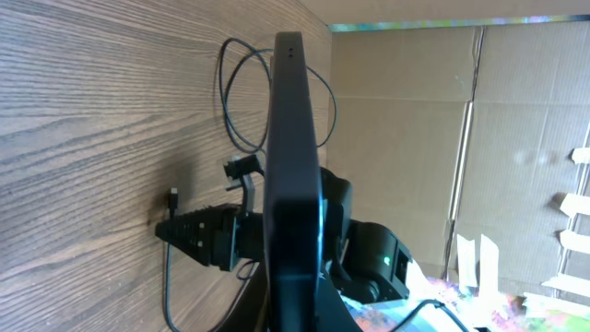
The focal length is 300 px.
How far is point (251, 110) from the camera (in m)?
0.57
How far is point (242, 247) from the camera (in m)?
0.34
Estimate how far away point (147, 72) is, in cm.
34.1
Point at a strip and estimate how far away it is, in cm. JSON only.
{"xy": [574, 206], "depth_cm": 84.8}
